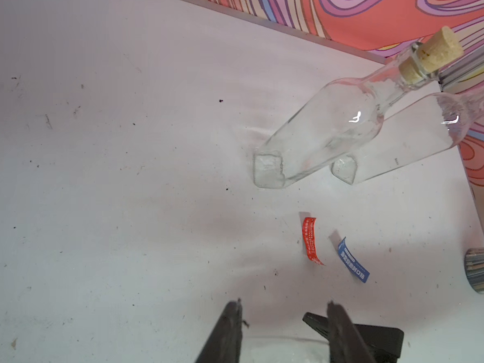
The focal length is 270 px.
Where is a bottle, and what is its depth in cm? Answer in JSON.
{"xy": [340, 119], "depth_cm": 24.4}
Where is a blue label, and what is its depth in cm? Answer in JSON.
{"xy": [345, 255], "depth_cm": 42.7}
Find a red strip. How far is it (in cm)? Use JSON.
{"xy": [309, 220], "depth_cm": 41.3}
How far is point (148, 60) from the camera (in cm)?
37.4
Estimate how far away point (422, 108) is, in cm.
33.2
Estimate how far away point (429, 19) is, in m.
0.592
